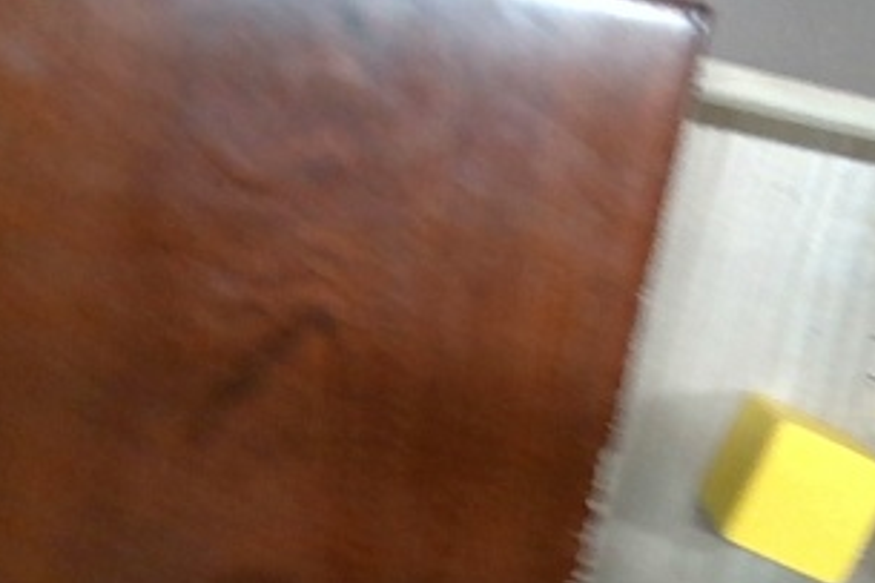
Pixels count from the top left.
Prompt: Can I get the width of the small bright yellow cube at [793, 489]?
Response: about 6.5 centimetres

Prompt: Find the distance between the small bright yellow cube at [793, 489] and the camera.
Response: about 40.1 centimetres

